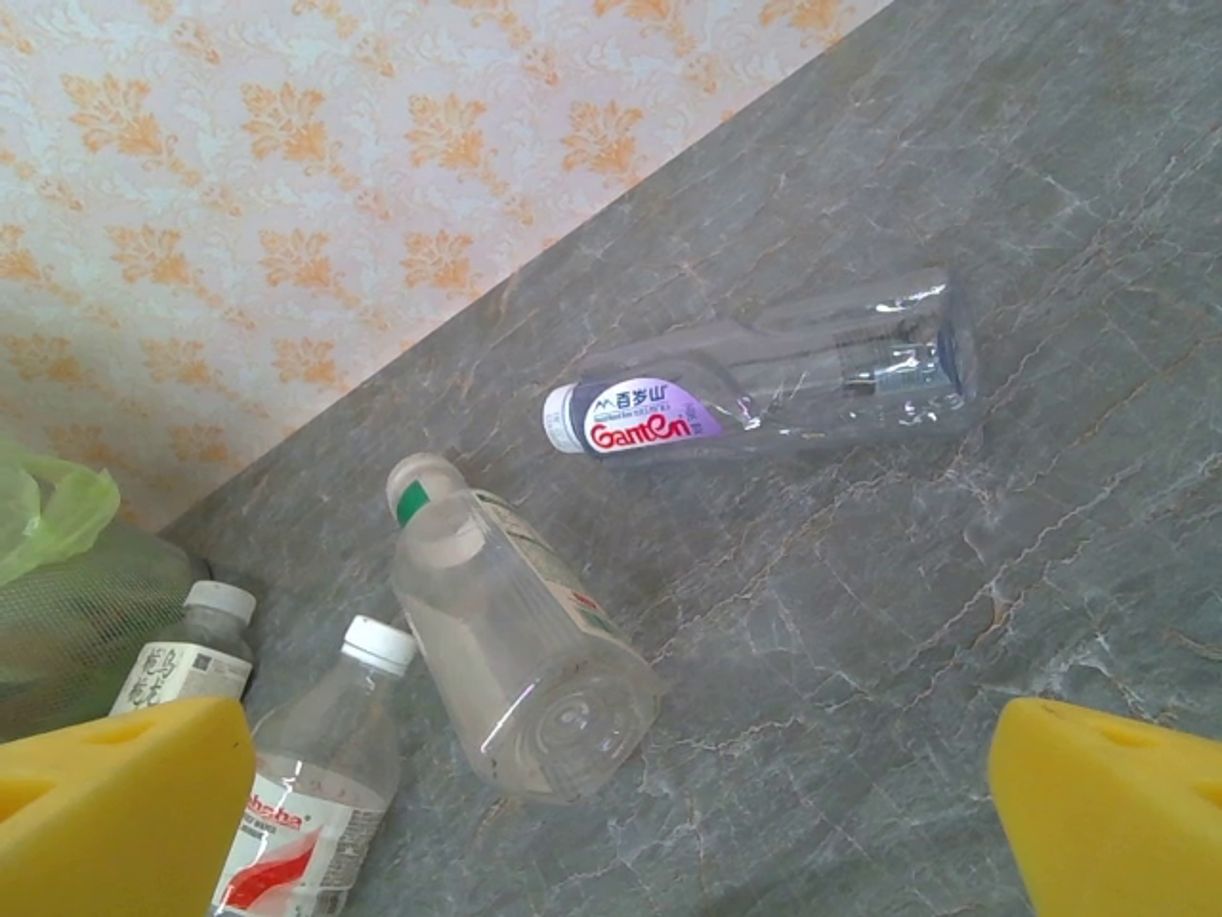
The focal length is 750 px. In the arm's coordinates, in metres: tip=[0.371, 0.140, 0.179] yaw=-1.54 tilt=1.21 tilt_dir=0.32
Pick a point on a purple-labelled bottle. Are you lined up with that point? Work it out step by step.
Purple-labelled bottle: at (867, 363)
Spot straight below the gripper: (989, 886)
Error right in the picture: about 0.016 m, ignoring height (the point only appears left of the landing spot because of the viewpoint)
Error up in the picture: about 0.148 m
Picture right, in the arm's axes = (cos(yaw), sin(yaw)) = (cos(-1.54), sin(-1.54)) = (0.031, -1.000)
Picture up, in the arm's axes = (-sin(yaw), cos(yaw)) = (1.000, 0.031)
Move = error right * picture right + error up * picture up = 0.016 * (0.031, -1.000) + 0.148 * (1.000, 0.031) = (0.148, -0.011) m
Target = tip + move = (0.371, 0.140) + (0.148, -0.011) = (0.519, 0.129) m
Distance to move = sqrt(0.148^2 + (-0.011)^2) = 0.148 m
Lined up (within 0.02 m)? 0.148 >= 0.02, so no
